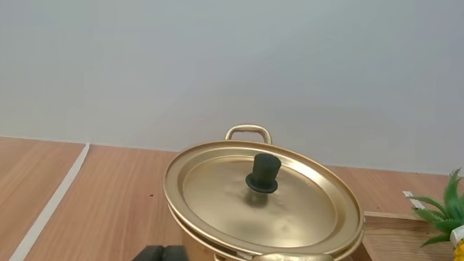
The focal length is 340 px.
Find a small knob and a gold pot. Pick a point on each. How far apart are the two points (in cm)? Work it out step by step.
Small knob: at (261, 180), depth ~ 27.9 cm
Gold pot: at (267, 219), depth ~ 25.6 cm
Gap across the image ~ 2.9 cm
Depth gap = 27.9 - 25.6 = 2.3 cm
Straight-line distance = sqrt(gap across the image**2 + depth gap**2) = sqrt(2.9**2 + 2.3**2) = 3.7 cm
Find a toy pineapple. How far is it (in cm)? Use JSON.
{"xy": [449, 219], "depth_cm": 32.0}
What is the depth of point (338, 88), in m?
0.45
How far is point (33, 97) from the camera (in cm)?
46.3
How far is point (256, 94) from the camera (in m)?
0.45
